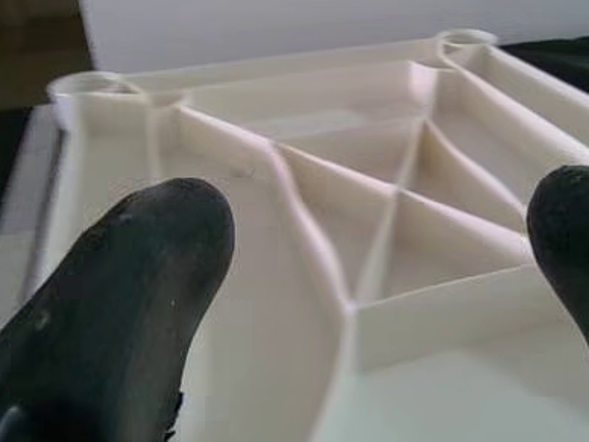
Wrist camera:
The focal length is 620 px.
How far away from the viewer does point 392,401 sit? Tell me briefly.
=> 22.4 centimetres from the camera.
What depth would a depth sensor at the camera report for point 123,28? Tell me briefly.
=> I'd estimate 55.3 centimetres.
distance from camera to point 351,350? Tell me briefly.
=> Maybe 22.7 centimetres.
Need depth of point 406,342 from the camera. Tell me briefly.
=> Around 24.2 centimetres.
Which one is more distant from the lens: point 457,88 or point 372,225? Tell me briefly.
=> Point 457,88 is deeper.
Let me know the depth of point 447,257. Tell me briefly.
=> Maybe 27.9 centimetres.
